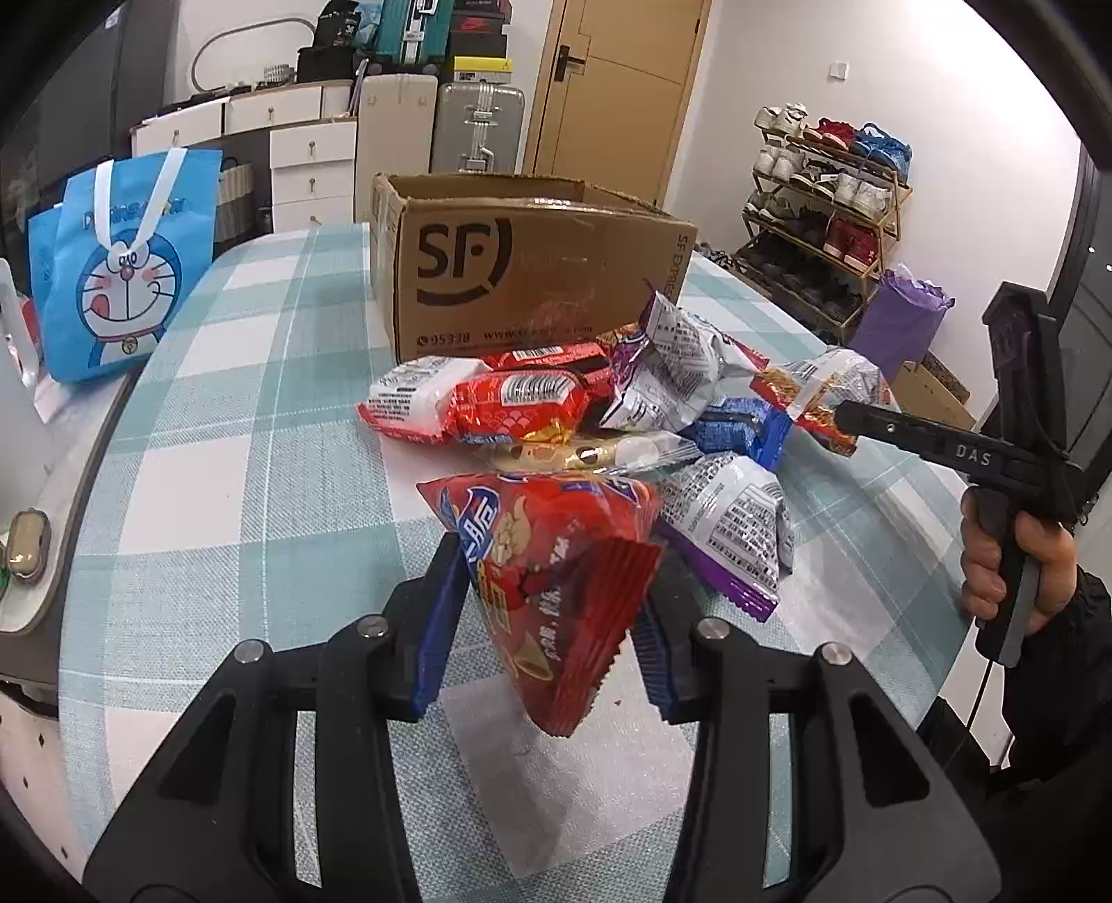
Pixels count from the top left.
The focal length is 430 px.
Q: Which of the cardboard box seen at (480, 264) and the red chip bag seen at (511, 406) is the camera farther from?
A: Farther: the cardboard box
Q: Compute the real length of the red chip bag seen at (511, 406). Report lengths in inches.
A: That's around 2.4 in.
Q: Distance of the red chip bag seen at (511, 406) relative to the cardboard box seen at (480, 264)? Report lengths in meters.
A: Around 0.092 m.
